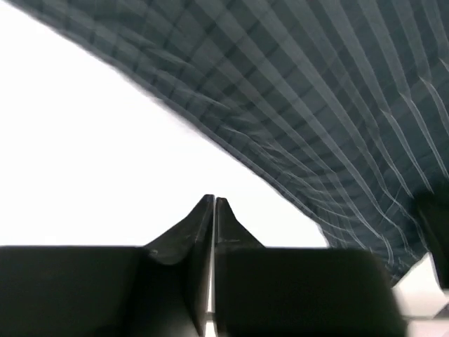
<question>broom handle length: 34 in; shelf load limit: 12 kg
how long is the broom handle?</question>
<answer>34 in</answer>
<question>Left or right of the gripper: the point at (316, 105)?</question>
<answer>Should be right.</answer>
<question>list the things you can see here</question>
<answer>a dark striped cloth, a white surface, and the black gripper fingers.</answer>
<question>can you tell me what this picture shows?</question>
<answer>a close-up from a gripper camera, with dark gripper fingers at the bottom and a dark striped cloth lying on a bright white surface.</answer>
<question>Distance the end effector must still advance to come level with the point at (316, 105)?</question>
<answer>11.0 centimeters along the approach axis.</answer>
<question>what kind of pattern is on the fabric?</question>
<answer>thin light stripes</answer>
